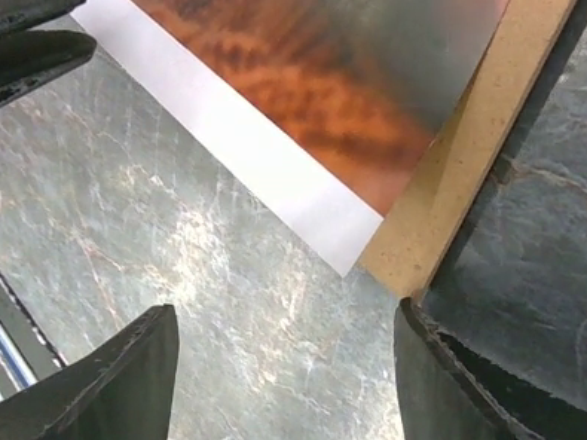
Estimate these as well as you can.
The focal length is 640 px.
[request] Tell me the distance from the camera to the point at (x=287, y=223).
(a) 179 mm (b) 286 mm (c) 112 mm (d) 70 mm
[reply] a
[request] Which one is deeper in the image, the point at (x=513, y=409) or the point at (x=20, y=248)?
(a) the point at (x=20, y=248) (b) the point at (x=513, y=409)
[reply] a
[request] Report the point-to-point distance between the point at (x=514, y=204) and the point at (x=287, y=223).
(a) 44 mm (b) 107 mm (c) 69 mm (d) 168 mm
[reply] c
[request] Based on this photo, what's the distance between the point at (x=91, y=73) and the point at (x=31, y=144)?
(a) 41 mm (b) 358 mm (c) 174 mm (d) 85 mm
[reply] d
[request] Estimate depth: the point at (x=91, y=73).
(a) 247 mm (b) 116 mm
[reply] a
